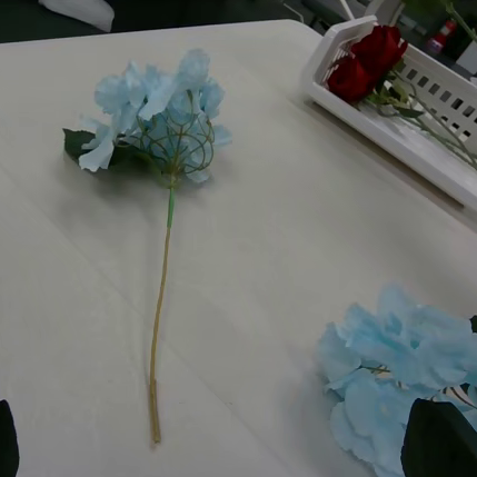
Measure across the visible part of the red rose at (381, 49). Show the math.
Actual size ≈ 6.7 cm
Edge pixels: (369, 35), (394, 65)
Apparent size = √((394 - 369)² + (65 - 35)²) = 39 px
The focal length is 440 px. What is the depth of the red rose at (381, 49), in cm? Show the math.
Distance from the camera = focal length × actual size / apparent size = 440 × 6.7 / 39 = 75.6 cm
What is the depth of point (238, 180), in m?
0.491
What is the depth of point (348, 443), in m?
0.300
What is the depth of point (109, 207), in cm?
38.7
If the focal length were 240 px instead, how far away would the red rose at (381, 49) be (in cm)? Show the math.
Distance from the camera = focal length × actual size / apparent size = 240 × 6.7 / 39 = 41.2 cm
